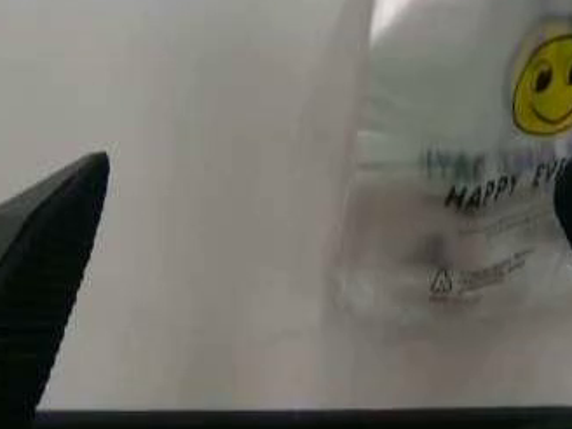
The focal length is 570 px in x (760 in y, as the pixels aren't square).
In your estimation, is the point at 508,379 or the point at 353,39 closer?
the point at 353,39

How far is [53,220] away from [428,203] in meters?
0.38

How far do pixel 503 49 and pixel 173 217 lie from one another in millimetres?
286

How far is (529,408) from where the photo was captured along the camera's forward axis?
64.0 cm

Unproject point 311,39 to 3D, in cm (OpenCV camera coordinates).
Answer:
(2.0, -10.2, 43.9)

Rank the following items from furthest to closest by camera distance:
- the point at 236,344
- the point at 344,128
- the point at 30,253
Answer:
the point at 236,344 > the point at 344,128 > the point at 30,253

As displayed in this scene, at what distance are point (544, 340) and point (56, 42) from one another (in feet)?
1.70

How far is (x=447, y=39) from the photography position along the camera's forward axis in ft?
1.29

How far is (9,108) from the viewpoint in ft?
1.46

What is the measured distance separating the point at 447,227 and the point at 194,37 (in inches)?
8.99

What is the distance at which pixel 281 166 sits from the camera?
484 millimetres

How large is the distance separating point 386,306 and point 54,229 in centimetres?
40.9

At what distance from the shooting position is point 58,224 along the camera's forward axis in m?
0.10

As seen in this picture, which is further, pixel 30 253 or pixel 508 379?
pixel 508 379

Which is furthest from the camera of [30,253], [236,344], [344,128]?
[236,344]

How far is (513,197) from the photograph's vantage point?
0.46 meters

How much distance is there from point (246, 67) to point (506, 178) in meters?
0.22

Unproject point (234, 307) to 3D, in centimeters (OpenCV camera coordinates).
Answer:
(-4.9, 6.7, 54.4)

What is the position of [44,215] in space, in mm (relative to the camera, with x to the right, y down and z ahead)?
(-42, 0, 98)

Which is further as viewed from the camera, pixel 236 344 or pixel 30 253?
pixel 236 344

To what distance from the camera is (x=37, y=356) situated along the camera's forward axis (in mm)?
99

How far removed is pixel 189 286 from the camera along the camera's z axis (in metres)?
0.53

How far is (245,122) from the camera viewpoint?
46.5cm
